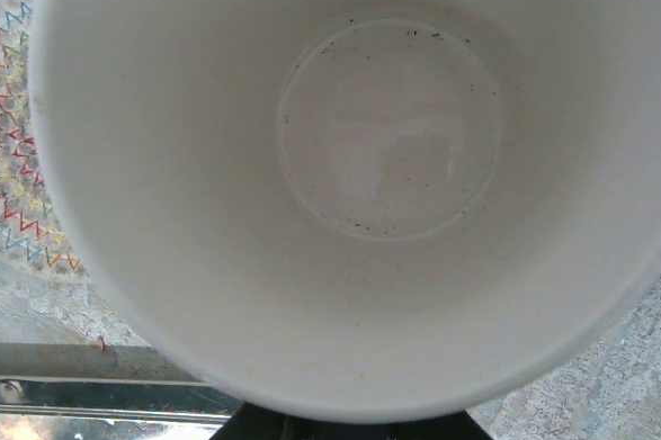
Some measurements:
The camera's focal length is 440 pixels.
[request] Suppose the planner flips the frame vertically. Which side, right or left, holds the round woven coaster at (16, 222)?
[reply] left
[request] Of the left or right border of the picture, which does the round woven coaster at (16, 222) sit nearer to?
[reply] left
